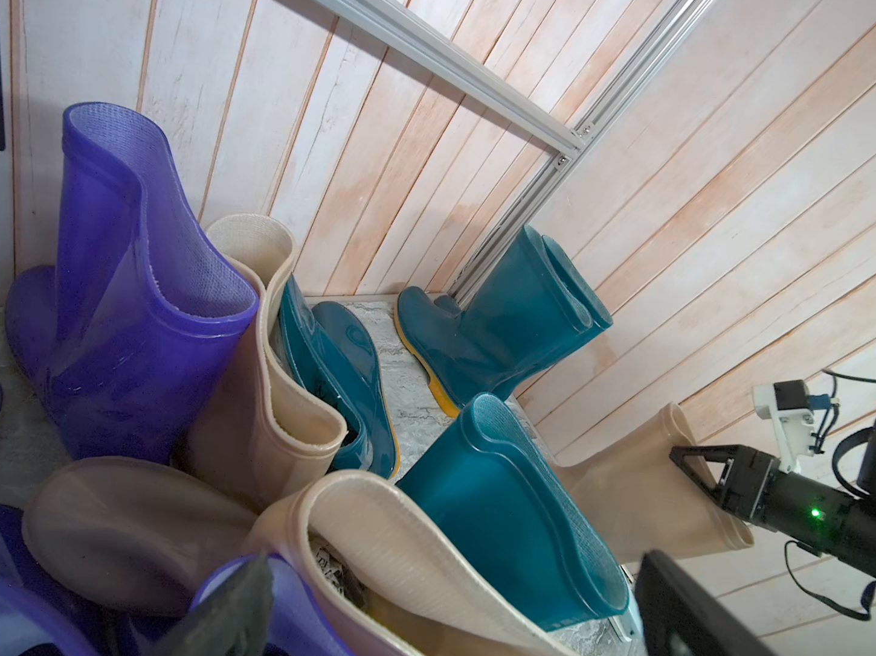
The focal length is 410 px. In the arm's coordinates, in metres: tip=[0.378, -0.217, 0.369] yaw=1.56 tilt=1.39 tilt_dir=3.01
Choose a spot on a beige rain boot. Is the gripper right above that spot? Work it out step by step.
Beige rain boot: at (370, 519)
Going straight down, the gripper lands at: (361, 635)
Gap right in the picture ≈ 0.001 m
Gap up in the picture ≈ 0.038 m
Picture right, in the arm's axes = (cos(yaw), sin(yaw)) = (cos(1.56), sin(1.56)) = (0.011, 1.000)
Picture up, in the arm's axes = (-sin(yaw), cos(yaw)) = (-1.000, 0.011)
Move = gap right * picture right + gap up * picture up = 0.001 * (0.011, 1.000) + 0.038 * (-1.000, 0.011) = (-0.038, 0.001) m
New position = tip + move = (0.378, -0.217) + (-0.038, 0.001) = (0.340, -0.216) m
Distance to move = sqrt((-0.038)^2 + 0.001^2) = 0.038 m
Lined up (within 0.02 m)? 0.038 >= 0.02, so no
